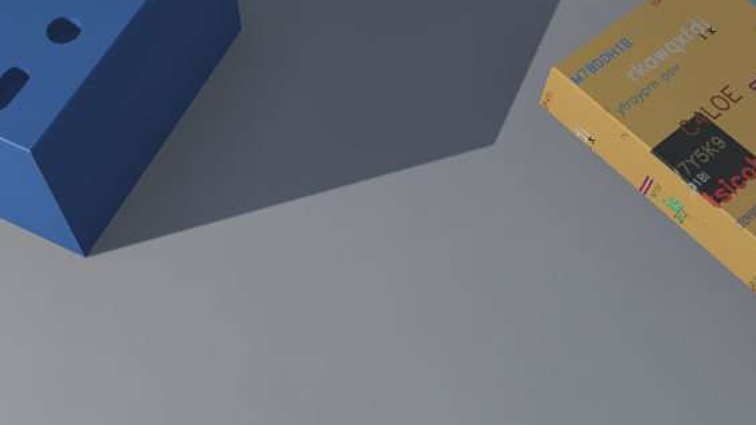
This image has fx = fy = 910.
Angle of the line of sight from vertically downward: 29°
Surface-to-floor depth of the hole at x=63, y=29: 0.8 cm
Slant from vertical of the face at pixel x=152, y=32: 0°
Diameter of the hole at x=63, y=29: 1.1 cm
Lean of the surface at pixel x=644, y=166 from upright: 0°
